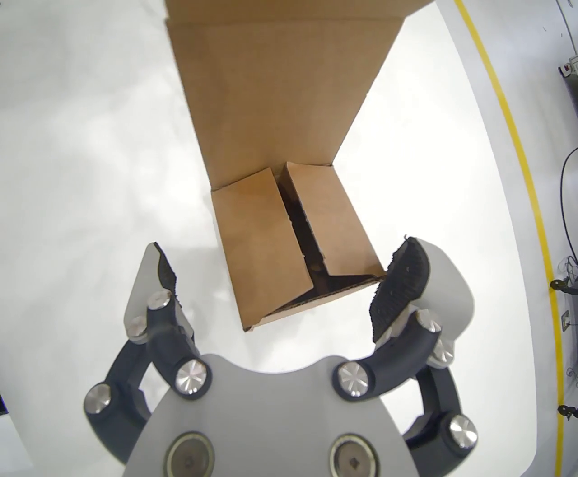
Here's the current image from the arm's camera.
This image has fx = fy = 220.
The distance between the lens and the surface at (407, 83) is 25.0cm.
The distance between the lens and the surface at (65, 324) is 17.1cm.
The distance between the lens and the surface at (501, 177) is 115.9cm.
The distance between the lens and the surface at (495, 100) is 120.6cm.
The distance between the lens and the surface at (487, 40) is 125.4cm.
